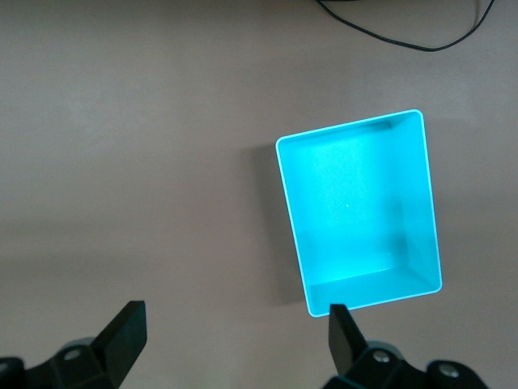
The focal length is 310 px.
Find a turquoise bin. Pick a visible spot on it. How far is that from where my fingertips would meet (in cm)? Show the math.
Where the fingertips would meet: at (240, 309), depth ≈ 16.4 cm
Turquoise bin: at (357, 182), depth ≈ 61.1 cm
Forward = object depth - fingertip depth = 61.1 - 16.4 = 44.7 cm
Right of the fingertips ≈ 19.9 cm
Down from the fingertips ≈ -8.5 cm
Total distance = sqrt(forward^2 + right^2 + down^2) = sqrt(44.7^2 + 19.9^2 + (-8.5)^2) = 49.7 cm
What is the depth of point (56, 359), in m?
0.10
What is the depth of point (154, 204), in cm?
61.5
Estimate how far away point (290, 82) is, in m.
0.58
